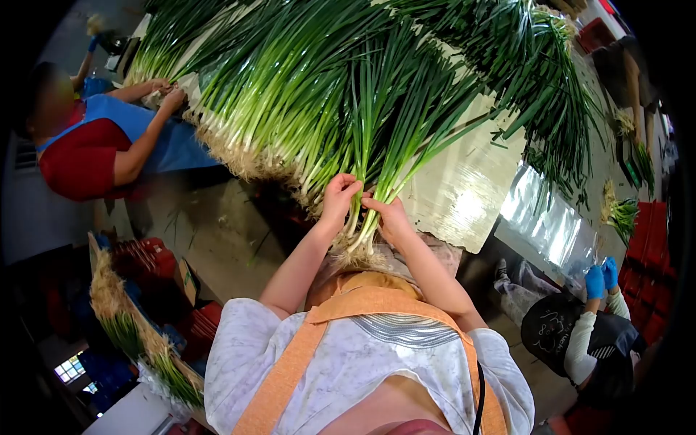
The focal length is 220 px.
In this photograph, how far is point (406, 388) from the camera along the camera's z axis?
0.591ft

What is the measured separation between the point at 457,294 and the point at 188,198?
2001 millimetres

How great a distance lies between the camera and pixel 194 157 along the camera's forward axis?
31.05 inches

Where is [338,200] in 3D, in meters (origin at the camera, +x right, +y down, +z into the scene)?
(-0.008, -0.029, 0.423)

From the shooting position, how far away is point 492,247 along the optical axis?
1.216m

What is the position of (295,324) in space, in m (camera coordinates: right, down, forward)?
(-0.060, 0.139, 0.259)

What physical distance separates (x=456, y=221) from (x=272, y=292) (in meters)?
0.482

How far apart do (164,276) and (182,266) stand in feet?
0.698

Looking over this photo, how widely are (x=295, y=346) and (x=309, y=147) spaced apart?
46.8 cm

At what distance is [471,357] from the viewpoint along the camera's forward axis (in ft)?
0.640

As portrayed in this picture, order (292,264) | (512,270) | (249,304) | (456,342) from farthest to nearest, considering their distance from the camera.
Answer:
(512,270)
(292,264)
(249,304)
(456,342)

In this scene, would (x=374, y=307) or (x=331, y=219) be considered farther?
(x=331, y=219)

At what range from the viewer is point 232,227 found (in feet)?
4.929

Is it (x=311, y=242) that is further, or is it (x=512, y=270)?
(x=512, y=270)

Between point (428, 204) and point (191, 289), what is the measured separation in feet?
6.281

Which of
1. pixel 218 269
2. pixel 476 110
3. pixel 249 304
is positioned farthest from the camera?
pixel 218 269

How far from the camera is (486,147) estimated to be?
51.3cm

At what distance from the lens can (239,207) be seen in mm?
1463

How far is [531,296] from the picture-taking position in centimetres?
86.2

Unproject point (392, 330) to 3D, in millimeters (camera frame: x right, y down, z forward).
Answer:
(60, 138, 240)

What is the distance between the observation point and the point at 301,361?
0.194 meters

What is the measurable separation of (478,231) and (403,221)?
28.8cm

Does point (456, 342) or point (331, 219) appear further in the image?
point (331, 219)
